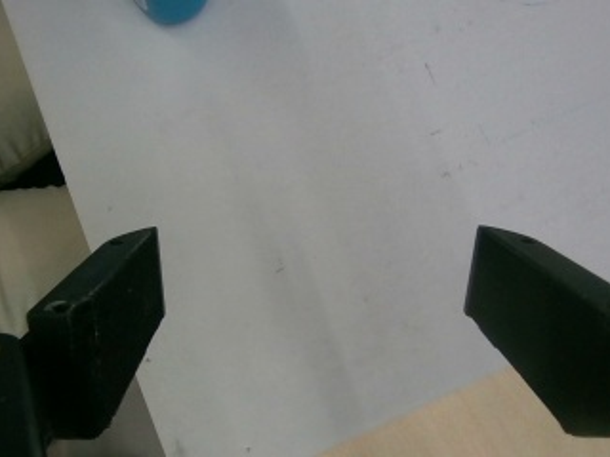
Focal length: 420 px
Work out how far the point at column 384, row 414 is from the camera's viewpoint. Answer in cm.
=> Approximately 23.7 centimeters.
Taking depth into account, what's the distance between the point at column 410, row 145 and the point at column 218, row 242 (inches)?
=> Roughly 5.2 inches.
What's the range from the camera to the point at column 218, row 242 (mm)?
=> It's roughly 243 millimeters from the lens.
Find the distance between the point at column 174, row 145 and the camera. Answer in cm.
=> Estimated at 25.0 centimeters.
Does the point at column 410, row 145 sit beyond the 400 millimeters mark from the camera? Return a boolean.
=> False
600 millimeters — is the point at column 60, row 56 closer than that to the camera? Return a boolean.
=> True
